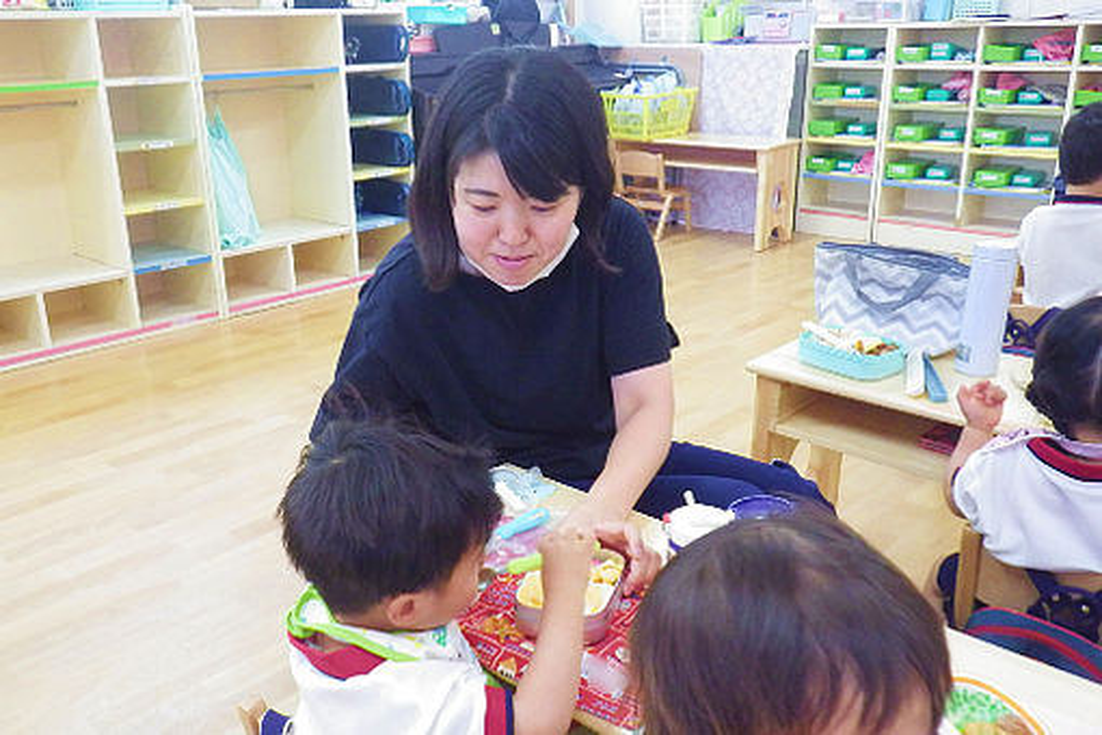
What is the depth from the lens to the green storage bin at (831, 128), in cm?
546.7
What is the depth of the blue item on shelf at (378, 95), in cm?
468.8
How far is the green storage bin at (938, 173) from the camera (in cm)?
519.9
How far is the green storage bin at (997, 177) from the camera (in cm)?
495.3
